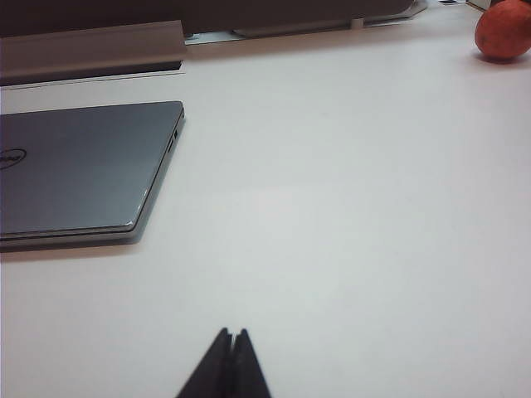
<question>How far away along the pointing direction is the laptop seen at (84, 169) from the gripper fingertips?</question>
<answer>24.8 cm.</answer>
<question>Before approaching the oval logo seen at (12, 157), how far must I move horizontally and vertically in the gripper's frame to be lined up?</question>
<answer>Move the gripper 25.7 cm to the left and 8.3 cm down.</answer>
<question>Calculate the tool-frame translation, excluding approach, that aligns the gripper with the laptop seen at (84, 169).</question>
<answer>The alignment correction needed for the laptop seen at (84, 169) in the end effector's frame is 16.9 cm to the left and 8.0 cm down.</answer>
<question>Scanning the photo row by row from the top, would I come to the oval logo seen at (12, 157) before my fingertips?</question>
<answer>Yes.</answer>
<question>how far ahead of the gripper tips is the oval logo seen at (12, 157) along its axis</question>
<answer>I'd say 27.9 cm.</answer>
